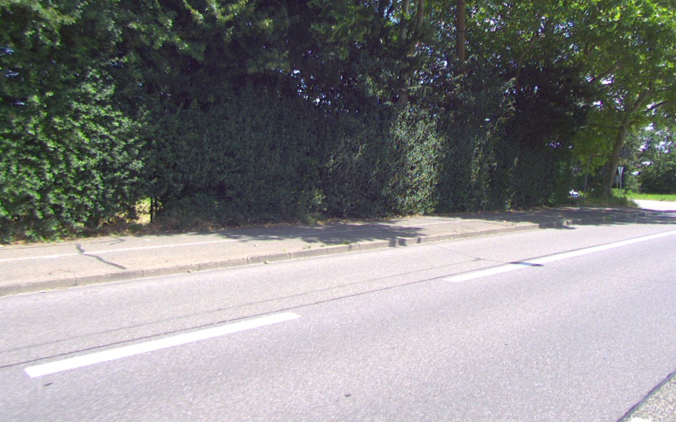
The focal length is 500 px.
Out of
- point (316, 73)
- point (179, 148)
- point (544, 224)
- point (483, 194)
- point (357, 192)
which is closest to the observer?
point (179, 148)

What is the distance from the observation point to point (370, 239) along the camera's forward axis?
38.6ft

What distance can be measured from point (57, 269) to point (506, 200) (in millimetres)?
18848

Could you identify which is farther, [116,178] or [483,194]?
[483,194]

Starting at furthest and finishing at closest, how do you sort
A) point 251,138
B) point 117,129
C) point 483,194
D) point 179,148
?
point 483,194 > point 251,138 > point 179,148 > point 117,129

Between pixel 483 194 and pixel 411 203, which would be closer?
pixel 411 203

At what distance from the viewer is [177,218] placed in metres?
12.2

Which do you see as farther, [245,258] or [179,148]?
[179,148]

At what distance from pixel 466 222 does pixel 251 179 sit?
698 cm

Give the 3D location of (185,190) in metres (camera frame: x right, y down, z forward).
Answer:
(-3.96, -0.52, 12.73)

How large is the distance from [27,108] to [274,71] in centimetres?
649

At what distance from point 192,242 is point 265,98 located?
5212 mm

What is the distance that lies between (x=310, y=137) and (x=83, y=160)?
660 centimetres

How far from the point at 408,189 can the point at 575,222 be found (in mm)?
6672

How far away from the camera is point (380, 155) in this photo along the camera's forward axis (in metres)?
16.6

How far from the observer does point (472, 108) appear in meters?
19.7

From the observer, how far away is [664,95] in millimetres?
34351

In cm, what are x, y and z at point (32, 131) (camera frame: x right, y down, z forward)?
(-606, -151, 949)

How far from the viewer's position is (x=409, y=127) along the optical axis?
20.1m

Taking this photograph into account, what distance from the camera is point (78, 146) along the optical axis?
1021 centimetres

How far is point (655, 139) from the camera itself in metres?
73.3

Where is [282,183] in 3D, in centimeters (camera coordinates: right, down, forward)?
(-160, -75, 1414)

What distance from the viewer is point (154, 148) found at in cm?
1148
